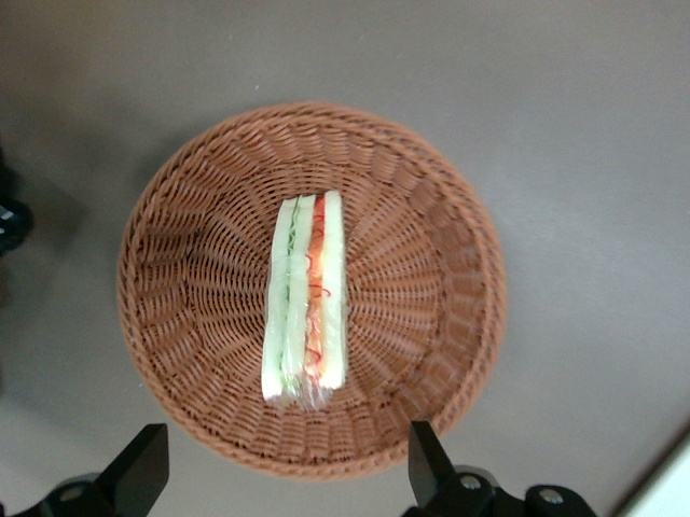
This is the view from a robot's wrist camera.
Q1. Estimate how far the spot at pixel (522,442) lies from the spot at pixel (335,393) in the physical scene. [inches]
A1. 7.1

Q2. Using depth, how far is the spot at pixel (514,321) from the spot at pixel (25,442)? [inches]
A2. 18.7

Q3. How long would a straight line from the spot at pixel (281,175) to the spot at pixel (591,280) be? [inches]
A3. 10.9

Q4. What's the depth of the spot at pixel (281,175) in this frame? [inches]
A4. 13.4

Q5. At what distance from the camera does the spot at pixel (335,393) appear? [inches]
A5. 14.4

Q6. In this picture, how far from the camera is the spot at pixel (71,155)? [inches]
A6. 13.9

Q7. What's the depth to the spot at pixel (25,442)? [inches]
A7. 15.9

